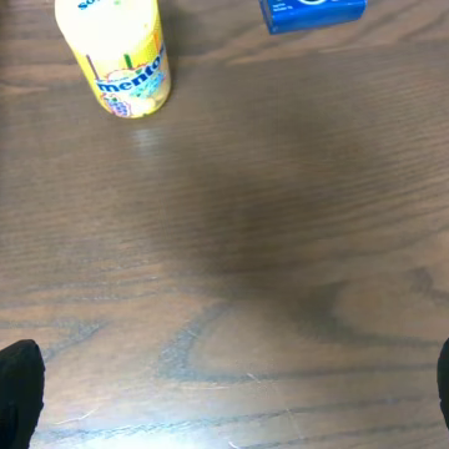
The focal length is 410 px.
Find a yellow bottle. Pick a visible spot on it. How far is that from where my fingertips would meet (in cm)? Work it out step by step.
Where the fingertips would meet: pixel (233, 371), depth ~ 9.5 cm
Yellow bottle: pixel (111, 31), depth ~ 21.8 cm
Forward = object depth - fingertip depth = 21.8 - 9.5 = 12.3 cm
Right of the fingertips ~ -6.6 cm
Down from the fingertips ~ -13.8 cm
Total distance = sqrt(forward**2 + right**2 + down**2) = sqrt(12.3**2 + (-6.6)**2 + (-13.8)**2) = 19.6 cm
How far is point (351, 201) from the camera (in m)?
0.285
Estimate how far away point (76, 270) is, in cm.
26.6
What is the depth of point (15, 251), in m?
0.269
